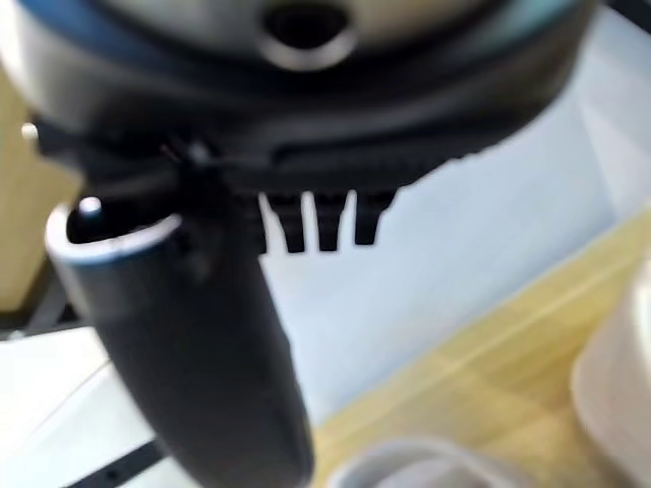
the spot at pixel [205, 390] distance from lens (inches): 2.4
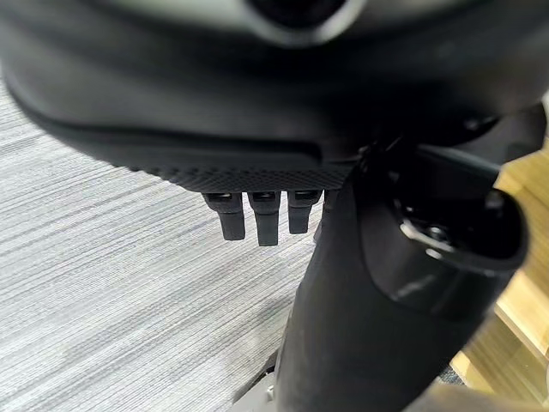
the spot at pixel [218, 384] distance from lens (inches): 17.8
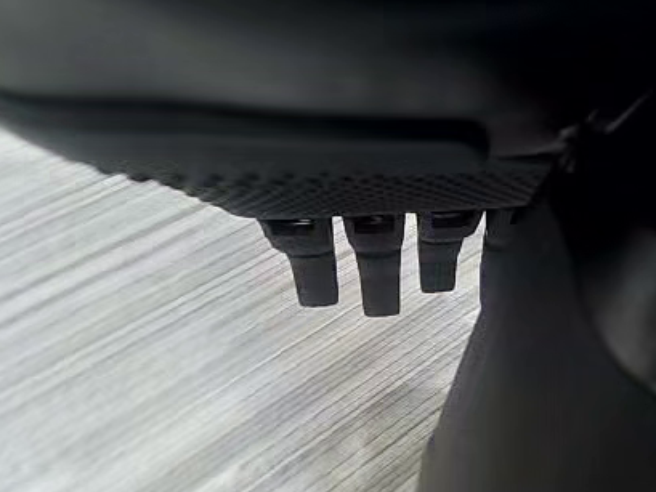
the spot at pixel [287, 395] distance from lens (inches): 20.1
